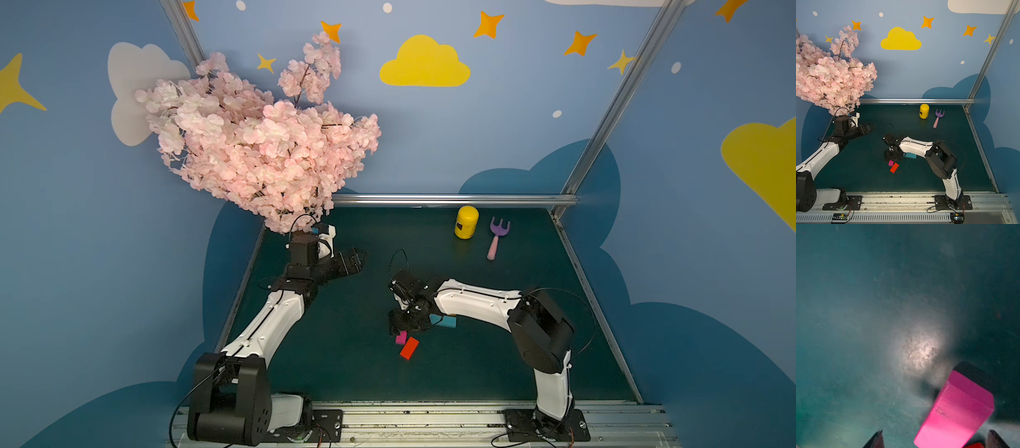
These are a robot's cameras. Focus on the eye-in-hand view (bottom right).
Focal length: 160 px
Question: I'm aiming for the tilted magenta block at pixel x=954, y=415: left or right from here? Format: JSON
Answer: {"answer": "right"}

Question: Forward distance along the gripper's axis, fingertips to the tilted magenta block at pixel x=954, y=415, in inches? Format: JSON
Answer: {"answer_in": 0.2}

